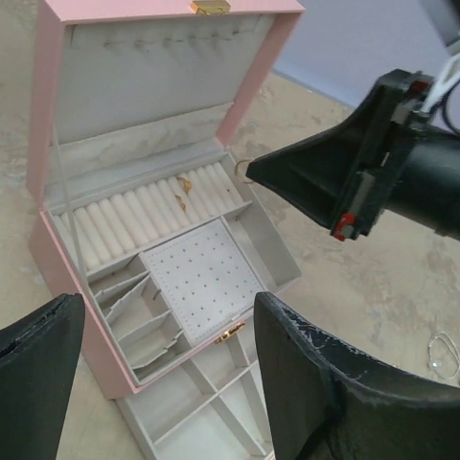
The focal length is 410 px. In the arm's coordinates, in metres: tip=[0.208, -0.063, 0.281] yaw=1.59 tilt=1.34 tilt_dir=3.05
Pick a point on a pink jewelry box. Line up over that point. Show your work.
Pink jewelry box: pixel (164, 244)
Spot straight below the gripper: (43, 390)
Error right in the picture ≈ 0.079 m
Error up in the picture ≈ 0.128 m
Picture right, in the arm's axes = (cos(yaw), sin(yaw)) = (cos(1.59), sin(1.59)) = (-0.019, 1.000)
Picture up, in the arm's axes = (-sin(yaw), cos(yaw)) = (-1.000, -0.019)
Move = error right × picture right + error up × picture up = 0.079 × (-0.019, 1.000) + 0.128 × (-1.000, -0.019) = (-0.130, 0.077) m
New position = tip + move = (0.208, -0.063) + (-0.130, 0.077) = (0.078, 0.014) m
Length of the move = √((-0.130)² + 0.077²) = 0.151 m
Already lined up (within 0.02 m)? 0.151 ≥ 0.02, so no
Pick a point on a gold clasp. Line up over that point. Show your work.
Gold clasp: pixel (232, 331)
Spot straight below the gripper: (43, 390)
Error right in the picture ≈ 0.152 m
Error up in the picture ≈ 0.054 m
Picture right, in the arm's axes = (cos(yaw), sin(yaw)) = (cos(1.59), sin(1.59)) = (-0.019, 1.000)
Picture up, in the arm's axes = (-sin(yaw), cos(yaw)) = (-1.000, -0.019)
Move = error right × picture right + error up × picture up = 0.152 × (-0.019, 1.000) + 0.054 × (-1.000, -0.019) = (-0.057, 0.151) m
New position = tip + move = (0.208, -0.063) + (-0.057, 0.151) = (0.151, 0.088) m
Length of the move = √((-0.057)² + 0.151²) = 0.161 m
Already lined up (within 0.02 m)? 0.161 ≥ 0.02, so no
